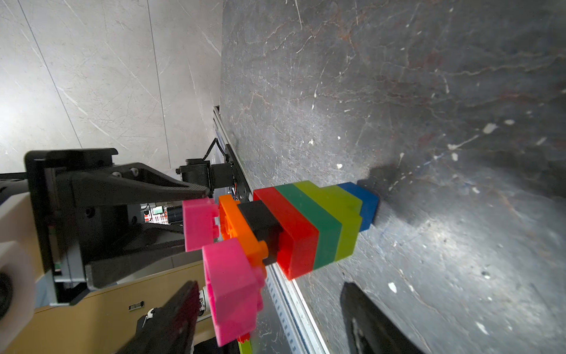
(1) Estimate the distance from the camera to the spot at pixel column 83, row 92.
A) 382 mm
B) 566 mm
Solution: B
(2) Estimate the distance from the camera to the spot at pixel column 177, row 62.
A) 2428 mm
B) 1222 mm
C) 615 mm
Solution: C
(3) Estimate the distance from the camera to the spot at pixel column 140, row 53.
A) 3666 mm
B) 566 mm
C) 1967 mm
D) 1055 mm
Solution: B
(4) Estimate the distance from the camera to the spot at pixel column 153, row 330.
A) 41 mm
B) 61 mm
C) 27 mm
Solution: B
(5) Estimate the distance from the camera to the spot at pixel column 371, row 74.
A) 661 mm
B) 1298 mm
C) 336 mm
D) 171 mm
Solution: D
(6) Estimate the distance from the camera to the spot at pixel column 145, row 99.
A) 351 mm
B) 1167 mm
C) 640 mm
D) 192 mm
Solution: C
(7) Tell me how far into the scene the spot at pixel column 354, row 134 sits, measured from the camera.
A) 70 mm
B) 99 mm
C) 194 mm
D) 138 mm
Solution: C
